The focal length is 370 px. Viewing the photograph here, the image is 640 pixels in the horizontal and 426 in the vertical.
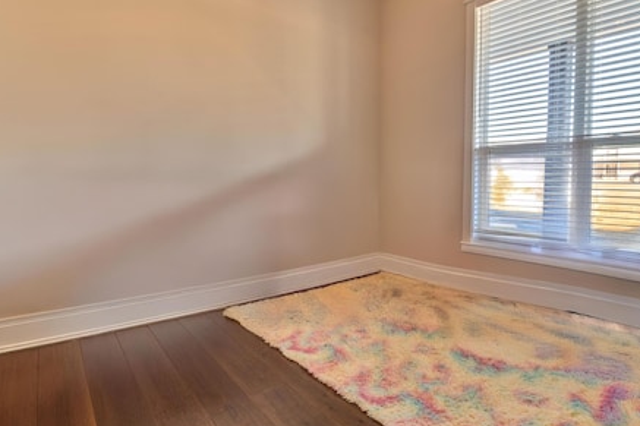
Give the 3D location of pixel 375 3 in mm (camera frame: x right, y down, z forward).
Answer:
(523, -1935, 3242)

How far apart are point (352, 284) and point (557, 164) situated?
68.1 inches

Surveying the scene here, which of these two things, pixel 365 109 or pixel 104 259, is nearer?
pixel 104 259

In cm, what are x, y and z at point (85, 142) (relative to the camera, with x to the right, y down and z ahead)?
(-130, -41, 215)

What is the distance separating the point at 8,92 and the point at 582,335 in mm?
3263

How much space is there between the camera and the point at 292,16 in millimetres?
2786

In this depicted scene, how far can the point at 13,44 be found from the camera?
1.95 m

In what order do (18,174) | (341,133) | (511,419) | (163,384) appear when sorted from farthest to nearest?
(341,133) > (18,174) > (163,384) > (511,419)

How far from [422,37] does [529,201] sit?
159 cm

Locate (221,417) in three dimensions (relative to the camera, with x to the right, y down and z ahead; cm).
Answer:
(-36, 76, 145)

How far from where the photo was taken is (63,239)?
2145 mm

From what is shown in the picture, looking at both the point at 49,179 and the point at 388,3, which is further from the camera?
the point at 388,3

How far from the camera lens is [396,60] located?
3.17 metres

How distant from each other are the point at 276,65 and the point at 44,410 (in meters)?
2.34

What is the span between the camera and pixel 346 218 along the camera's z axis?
3265 mm

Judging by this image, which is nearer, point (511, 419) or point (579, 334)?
point (511, 419)

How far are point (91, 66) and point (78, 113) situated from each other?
0.91 ft

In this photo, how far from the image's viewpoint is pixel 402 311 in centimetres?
243

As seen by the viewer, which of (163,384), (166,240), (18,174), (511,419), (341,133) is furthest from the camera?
(341,133)

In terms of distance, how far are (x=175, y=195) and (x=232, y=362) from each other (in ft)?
3.70

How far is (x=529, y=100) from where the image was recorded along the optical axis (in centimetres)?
235

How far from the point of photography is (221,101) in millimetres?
2541

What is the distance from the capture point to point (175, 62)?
7.72 feet
